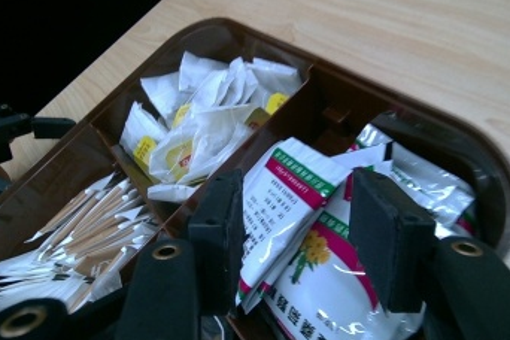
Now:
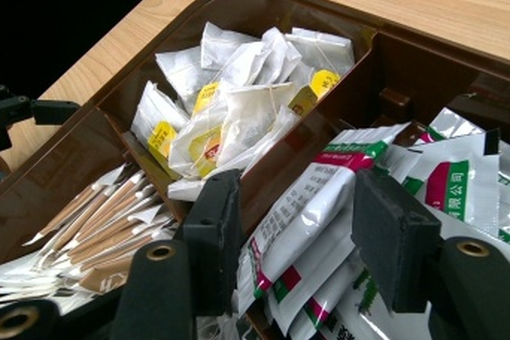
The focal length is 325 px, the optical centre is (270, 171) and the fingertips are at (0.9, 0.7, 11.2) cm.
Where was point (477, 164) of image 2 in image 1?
[379, 167]
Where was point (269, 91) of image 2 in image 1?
[230, 112]
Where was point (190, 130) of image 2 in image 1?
[166, 143]
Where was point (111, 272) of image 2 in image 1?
[100, 259]
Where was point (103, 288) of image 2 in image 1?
[93, 273]
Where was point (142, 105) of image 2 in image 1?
[129, 122]
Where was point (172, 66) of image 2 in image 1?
[154, 89]
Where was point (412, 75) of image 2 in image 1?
[343, 98]
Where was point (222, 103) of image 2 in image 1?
[193, 121]
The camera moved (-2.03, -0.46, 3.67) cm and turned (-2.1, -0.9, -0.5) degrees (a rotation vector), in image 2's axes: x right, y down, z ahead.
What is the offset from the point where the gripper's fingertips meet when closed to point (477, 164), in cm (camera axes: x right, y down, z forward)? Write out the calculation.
Same point in image 1: (379, 167)
Lens distortion: small
With the camera's turn undone = (379, 167) rotated by (2.1, 0.9, 0.5) degrees = (385, 156)
Shift in x = 385 - 477 = -92 px
Pixels from centre = 385 - 270 = 115 px
Depth = (focal length * move right - pixels from centre * move ahead) / shift = (325 * (-2.03) - 115 * 3.67) / (-92) = (-659.75 - 422.05) / (-92) = -1081.8 / (-92) = 11.8 cm
Right of the camera = (x - centre x) * depth / focal length = (477 - 270) * 11.8 / 325 = 7.5 cm
Down from the camera = (y - centre y) * depth / focal length = (164 - 171) * 11.8 / 325 = -0.3 cm
Offset = (right, down, depth) - fingertips = (7.5, -0.3, 11.8) - (0.9, 0.7, 11.2) = (6.6, -1.0, 0.6) cm
Between the fingers? no
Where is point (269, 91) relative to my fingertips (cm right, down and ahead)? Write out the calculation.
Same point in image 1: (230, 112)
Lens distortion: small
With the camera's turn undone = (230, 112) rotated by (2.1, 0.9, 0.5) degrees = (235, 99)
Shift in x = 235 - 269 = -34 px
Pixels from centre = 235 - 270 = -35 px
Depth = (focal length * move right - pixels from centre * move ahead) / shift = (325 * (-2.03) - (-35) * 3.67) / (-34) = (-659.75 - (-128.45)) / (-34) = -531.3 / (-34) = 15.6 cm
Right of the camera = (x - centre x) * depth / focal length = (269 - 270) * 15.6 / 325 = 0.0 cm
Down from the camera = (y - centre y) * depth / focal length = (91 - 171) * 15.6 / 325 = -3.8 cm
Offset = (right, down, depth) - fingertips = (0.0, -3.8, 15.6) - (0.9, 0.7, 11.2) = (-0.9, -4.5, 4.4) cm
Between the fingers? no
